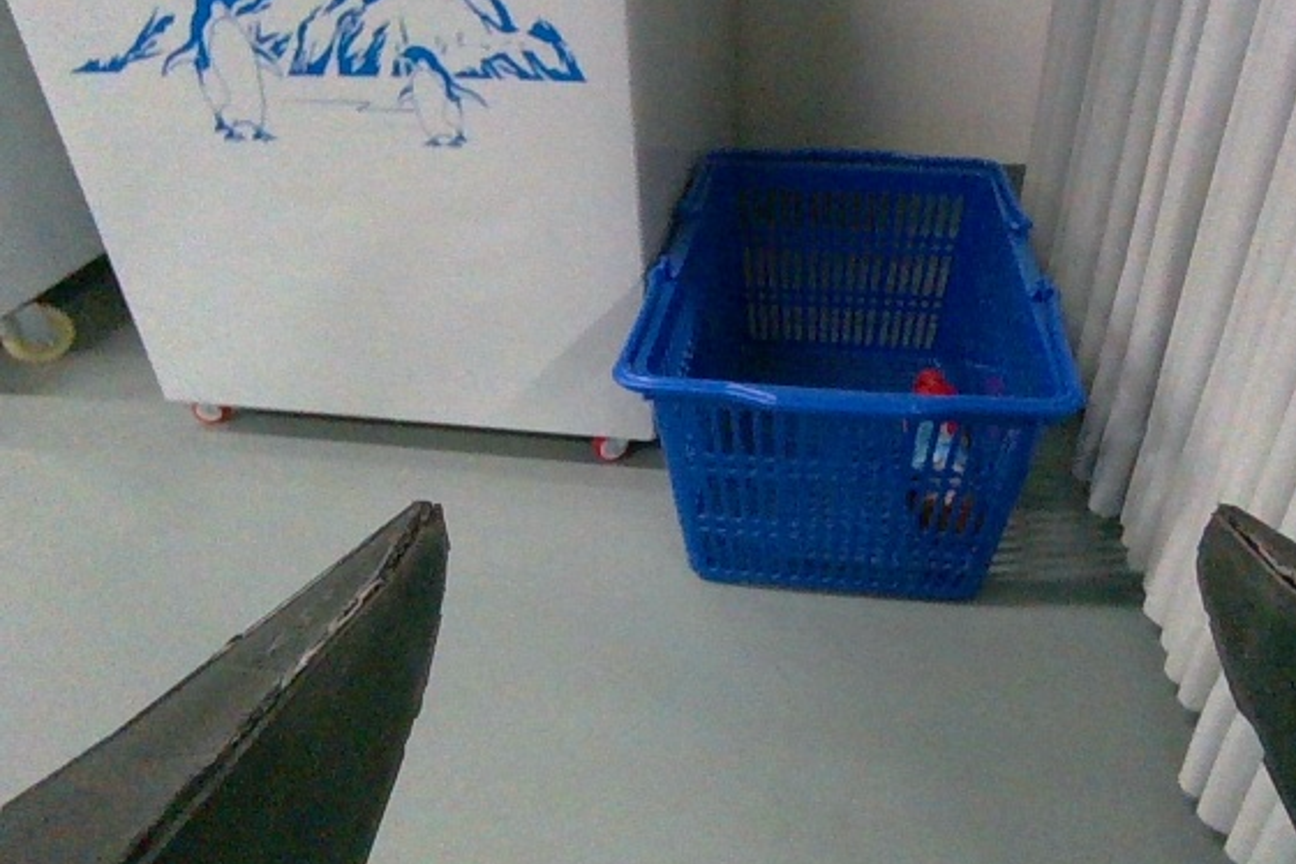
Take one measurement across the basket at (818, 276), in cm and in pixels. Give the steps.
Physical size ≈ 33.1 cm
Edges: (623, 356), (1079, 388)
Size in pixels = sqrt((1079 - 623)^2 + (388 - 356)^2) = 457 px
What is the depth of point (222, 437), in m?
0.970
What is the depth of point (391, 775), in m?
0.089
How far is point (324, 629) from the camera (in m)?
0.078
